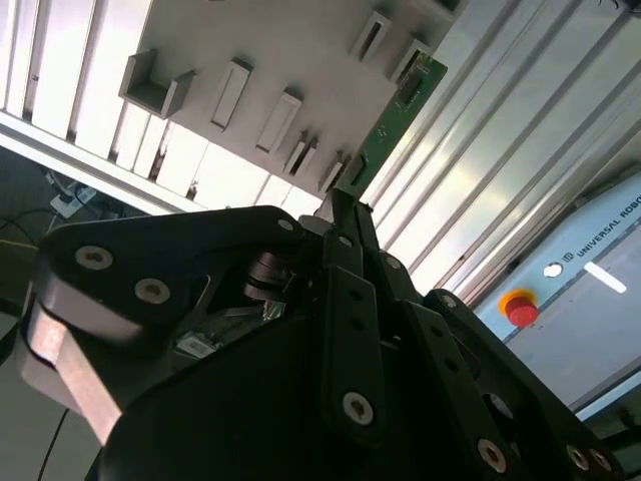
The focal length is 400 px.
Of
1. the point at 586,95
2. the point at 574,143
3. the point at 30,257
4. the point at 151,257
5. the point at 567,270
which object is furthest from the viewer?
the point at 30,257

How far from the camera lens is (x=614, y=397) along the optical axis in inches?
18.86

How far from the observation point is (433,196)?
0.384m

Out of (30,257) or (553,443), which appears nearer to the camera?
(553,443)

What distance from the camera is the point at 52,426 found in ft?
4.757

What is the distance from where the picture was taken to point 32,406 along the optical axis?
145.9 cm

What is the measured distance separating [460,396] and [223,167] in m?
0.336

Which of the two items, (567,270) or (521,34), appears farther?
(567,270)

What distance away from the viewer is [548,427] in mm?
87

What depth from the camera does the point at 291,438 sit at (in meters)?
0.063

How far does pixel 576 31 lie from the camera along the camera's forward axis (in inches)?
12.01

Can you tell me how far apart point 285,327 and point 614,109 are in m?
0.382

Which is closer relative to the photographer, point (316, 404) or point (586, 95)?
point (316, 404)

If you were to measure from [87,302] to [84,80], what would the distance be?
348 mm

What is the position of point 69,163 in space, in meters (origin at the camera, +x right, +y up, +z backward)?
(-0.242, 0.071, -0.381)

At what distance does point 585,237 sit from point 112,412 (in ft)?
1.339

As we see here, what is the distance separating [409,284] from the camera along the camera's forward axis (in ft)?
0.410

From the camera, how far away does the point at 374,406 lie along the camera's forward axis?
0.221 feet

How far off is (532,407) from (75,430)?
5.937ft

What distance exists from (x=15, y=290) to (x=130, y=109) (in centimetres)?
156.3

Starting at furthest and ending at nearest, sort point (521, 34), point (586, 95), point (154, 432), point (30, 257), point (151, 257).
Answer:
point (30, 257) → point (586, 95) → point (521, 34) → point (151, 257) → point (154, 432)

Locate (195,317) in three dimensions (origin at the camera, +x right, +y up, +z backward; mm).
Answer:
(-30, -19, -96)

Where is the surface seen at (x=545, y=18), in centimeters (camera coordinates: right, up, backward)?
(17.4, 16.8, -30.1)
